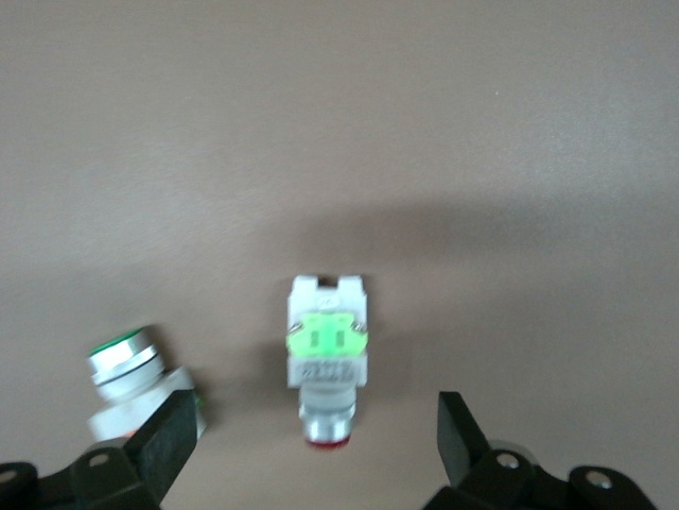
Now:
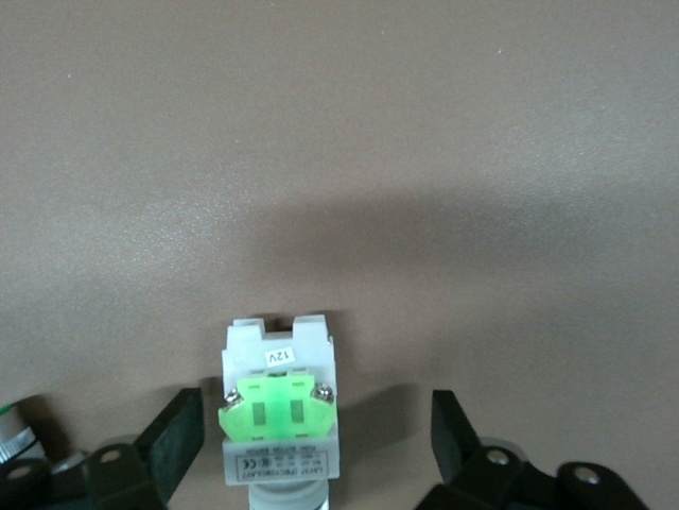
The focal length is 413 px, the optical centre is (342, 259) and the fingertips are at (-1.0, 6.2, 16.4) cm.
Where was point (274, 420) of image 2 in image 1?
[324, 343]
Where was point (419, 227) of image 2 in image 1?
[431, 218]
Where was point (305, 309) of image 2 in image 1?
[347, 272]
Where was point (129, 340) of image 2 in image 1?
[220, 288]
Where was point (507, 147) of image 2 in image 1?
[498, 162]
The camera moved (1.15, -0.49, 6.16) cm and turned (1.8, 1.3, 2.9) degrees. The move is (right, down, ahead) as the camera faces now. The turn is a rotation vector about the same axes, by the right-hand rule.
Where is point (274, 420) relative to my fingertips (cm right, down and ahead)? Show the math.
Same point in image 1: (324, 343)
Lens distortion: small
With the camera's turn undone = (324, 343) rotated by (-1.8, -1.3, -2.9) degrees = (319, 358)
Shift in y = 358 - 420 = -62 px
Pixels from centre = 358 - 259 = 99 px
Depth = (focal length × move down - pixels from centre × move ahead) / shift = (413 × (-0.49) - 99 × 6.16) / (-62) = (-202.37 - 609.84) / (-62) = -812.21 / (-62) = 13.1 cm
Right of the camera = (x - centre x) × depth / focal length = (274 - 342) × 13.1 / 413 = -2.2 cm
Down from the camera = (y - centre y) × depth / focal length = (420 - 259) × 13.1 / 413 = 5.1 cm
From the fingertips = (right, down, depth) - fingertips = (-2.2, 5.1, 13.1) - (-1.0, 6.2, 16.4) = (-1.2, -1.1, -3.3) cm
Is that point where the fingertips would close? maybe
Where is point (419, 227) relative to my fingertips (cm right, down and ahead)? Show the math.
Same point in image 1: (431, 218)
Lens distortion: small
With the camera's turn undone = (431, 218) rotated by (-1.8, -1.3, -2.9) degrees = (419, 227)
Shift in x = 419 - 419 = 0 px, too small to triangulate
Depth by eye ≈ 15.5 cm
Right of the camera = (x - centre x) × depth / focal length = (419 - 342) × 15.5 / 413 = 2.9 cm
Down from the camera = (y - centre y) × depth / focal length = (227 - 259) × 15.5 / 413 = -1.2 cm
From the fingertips = (right, down, depth) - fingertips = (2.9, -1.2, 15.5) - (-1.0, 6.2, 16.4) = (3.9, -7.4, -0.9) cm
Is that point where the fingertips would close? no
